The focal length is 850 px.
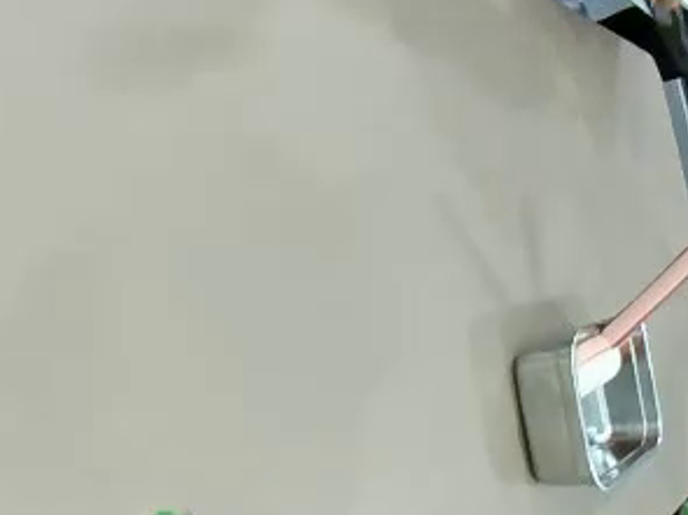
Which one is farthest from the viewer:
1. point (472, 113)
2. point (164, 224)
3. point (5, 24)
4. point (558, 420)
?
point (472, 113)

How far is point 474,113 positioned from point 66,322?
0.42 m

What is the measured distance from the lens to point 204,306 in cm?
40.6

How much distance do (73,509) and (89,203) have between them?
0.13 metres

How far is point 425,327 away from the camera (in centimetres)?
55.2

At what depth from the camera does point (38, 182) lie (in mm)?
345

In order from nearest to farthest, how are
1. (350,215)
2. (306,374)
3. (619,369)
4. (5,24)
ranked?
1. (5,24)
2. (306,374)
3. (350,215)
4. (619,369)

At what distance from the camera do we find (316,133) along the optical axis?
1.646 ft

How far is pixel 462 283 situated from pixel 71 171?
321 millimetres

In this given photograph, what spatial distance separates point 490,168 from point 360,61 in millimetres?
170

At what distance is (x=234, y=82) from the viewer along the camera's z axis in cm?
45.4

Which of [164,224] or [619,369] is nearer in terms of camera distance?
[164,224]

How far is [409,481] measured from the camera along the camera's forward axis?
1.651ft

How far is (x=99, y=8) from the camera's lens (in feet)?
1.27

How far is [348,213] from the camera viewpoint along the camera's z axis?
510 millimetres

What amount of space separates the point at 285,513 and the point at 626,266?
59.2cm

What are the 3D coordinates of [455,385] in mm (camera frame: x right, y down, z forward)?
(75, 87, 566)

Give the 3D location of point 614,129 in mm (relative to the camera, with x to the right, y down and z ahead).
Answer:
(314, -153, 949)

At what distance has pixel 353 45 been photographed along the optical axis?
55.0 centimetres

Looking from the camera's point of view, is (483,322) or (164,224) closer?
(164,224)

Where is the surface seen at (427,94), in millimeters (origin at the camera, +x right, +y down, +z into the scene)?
(61, -121, 618)

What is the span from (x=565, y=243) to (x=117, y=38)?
49.3cm

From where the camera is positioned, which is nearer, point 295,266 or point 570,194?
point 295,266
